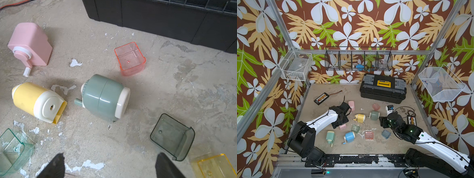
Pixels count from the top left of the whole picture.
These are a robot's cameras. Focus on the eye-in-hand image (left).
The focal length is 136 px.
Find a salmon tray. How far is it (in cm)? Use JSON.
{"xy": [130, 58], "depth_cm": 32.3}
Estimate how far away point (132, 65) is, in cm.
31.6
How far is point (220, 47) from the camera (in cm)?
29.5
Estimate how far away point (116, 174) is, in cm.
23.5
